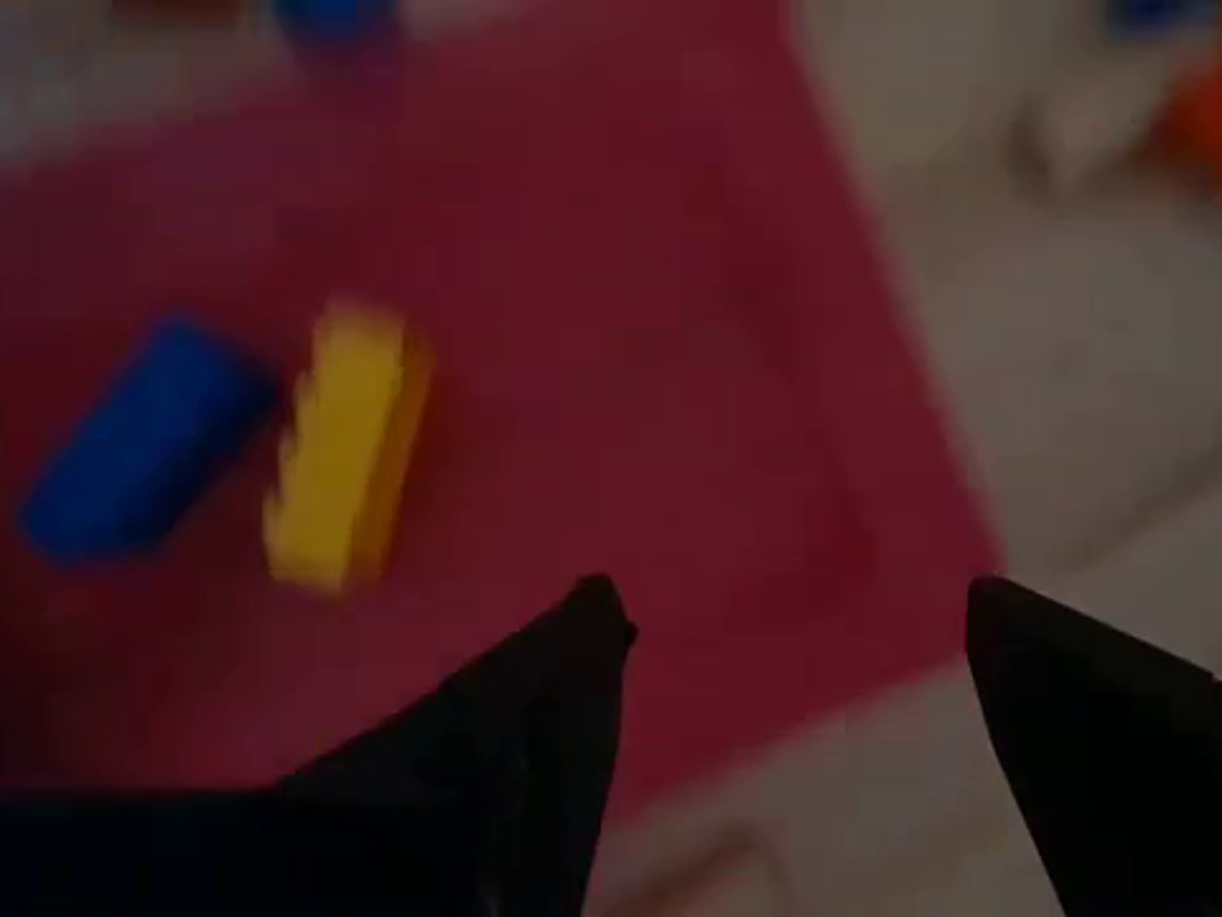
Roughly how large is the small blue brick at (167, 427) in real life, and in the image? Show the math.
True span ~ 7.3 cm
Opposite edges: (57, 562), (232, 349)
Span in the image = sqrt((232 - 57)**2 + (562 - 349)**2) = 276 px
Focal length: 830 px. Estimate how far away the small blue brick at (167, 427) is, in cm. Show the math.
Depth = focal length * true span / span in the image = 830 * 7.3 / 276 = 22.0 cm
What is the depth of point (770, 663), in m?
0.262
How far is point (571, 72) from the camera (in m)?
0.250
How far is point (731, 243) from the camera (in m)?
0.257
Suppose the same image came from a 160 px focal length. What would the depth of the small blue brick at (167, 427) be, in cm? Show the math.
Depth = focal length * true span / span in the image = 160 * 7.3 / 276 = 4.2 cm
